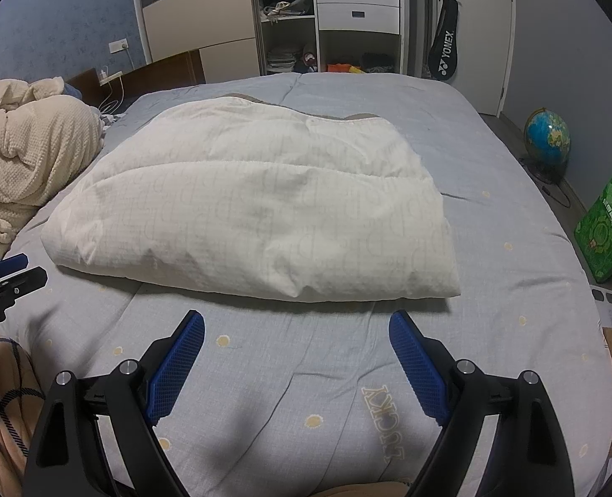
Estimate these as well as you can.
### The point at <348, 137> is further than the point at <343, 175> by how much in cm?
4.3 cm

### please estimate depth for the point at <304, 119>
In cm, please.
32.5 cm

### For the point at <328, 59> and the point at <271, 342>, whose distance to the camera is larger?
The point at <328, 59>

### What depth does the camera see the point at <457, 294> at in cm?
19.9 cm

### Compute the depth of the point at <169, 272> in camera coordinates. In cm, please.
22.2 cm

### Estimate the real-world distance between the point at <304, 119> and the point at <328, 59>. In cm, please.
163.9 cm

